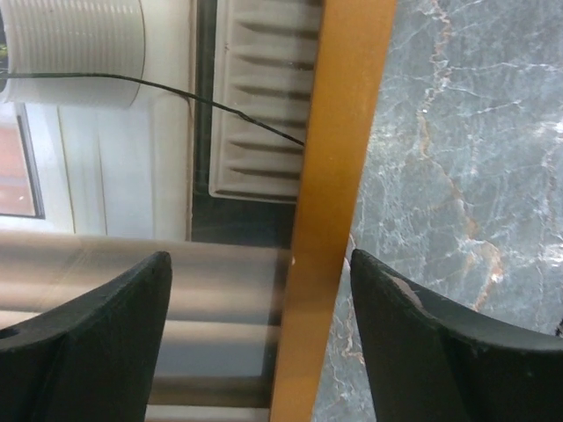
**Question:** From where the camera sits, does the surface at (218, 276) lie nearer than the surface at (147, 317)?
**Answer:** No

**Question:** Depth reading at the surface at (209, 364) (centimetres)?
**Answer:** It's roughly 19.5 cm from the lens.

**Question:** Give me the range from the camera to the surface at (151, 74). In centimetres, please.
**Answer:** Roughly 12.8 cm.

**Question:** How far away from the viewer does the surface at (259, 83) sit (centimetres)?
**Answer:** Looks like 13.3 cm.

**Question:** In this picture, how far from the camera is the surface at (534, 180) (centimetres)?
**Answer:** The camera is 16.4 cm from the surface at (534, 180).

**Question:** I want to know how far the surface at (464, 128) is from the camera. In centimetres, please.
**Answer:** I'd say 15.1 cm.

